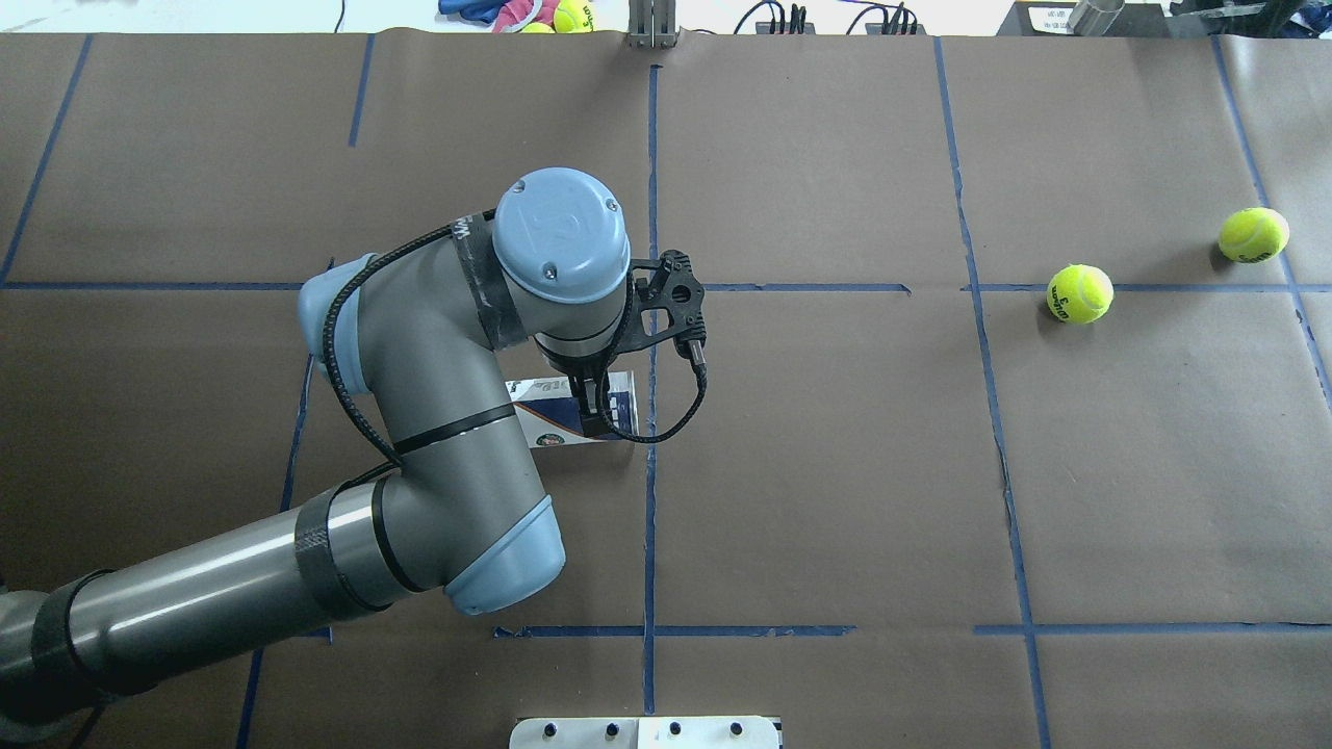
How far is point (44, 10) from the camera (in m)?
1.165
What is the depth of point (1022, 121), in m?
0.986
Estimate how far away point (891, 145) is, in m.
0.977
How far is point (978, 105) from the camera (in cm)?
99.4
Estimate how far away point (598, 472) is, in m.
0.818
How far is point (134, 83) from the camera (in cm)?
99.9
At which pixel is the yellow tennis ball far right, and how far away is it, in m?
(1255, 234), 0.868 m
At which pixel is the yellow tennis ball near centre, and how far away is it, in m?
(1076, 293), 0.833 m
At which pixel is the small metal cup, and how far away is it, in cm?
(1087, 18), 107.7 cm
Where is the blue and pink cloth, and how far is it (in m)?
(508, 17), 1.164 m
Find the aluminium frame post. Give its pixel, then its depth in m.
(651, 23), 0.992 m
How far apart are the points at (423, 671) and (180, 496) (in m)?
0.336
